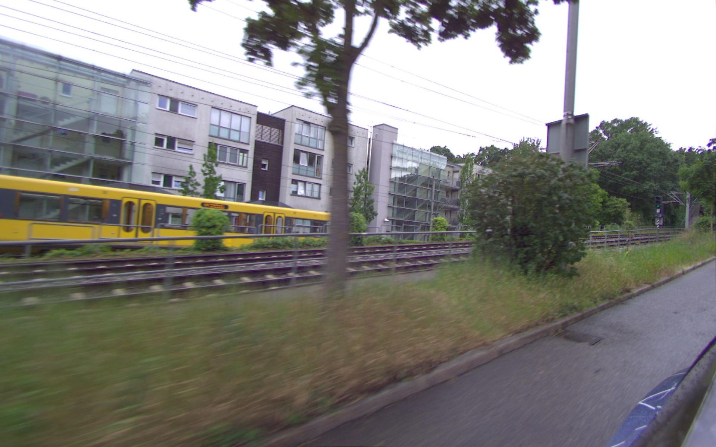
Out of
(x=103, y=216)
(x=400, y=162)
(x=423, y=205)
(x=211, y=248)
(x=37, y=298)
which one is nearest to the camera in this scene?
(x=37, y=298)

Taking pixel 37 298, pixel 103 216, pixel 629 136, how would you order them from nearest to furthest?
1. pixel 37 298
2. pixel 103 216
3. pixel 629 136

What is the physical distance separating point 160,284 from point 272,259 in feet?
10.4

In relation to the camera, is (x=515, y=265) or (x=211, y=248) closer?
(x=515, y=265)

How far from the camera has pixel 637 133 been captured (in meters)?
61.4

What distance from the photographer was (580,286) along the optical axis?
21.9ft

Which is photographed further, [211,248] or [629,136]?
[629,136]

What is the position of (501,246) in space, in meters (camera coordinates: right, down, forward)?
(2.77, 0.50, 6.93)

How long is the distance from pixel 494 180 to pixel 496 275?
1.63 m

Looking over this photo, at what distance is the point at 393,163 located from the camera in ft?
135

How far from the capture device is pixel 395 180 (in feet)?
144

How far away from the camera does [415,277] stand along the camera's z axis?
7.89 m

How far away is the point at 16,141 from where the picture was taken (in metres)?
21.2

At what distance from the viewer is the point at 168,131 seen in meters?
27.0

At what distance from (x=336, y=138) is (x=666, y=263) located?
441 inches

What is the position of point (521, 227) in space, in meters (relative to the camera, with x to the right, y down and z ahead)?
(3.20, 0.14, 7.04)

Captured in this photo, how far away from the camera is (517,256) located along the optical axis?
682 centimetres

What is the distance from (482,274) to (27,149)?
93.6ft

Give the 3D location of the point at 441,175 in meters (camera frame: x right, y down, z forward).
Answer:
(11.12, -5.37, 46.77)

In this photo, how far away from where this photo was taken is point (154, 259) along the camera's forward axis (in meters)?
11.1

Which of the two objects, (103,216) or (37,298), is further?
(103,216)

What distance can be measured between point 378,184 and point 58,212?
2894cm

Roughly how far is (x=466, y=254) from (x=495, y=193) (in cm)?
119
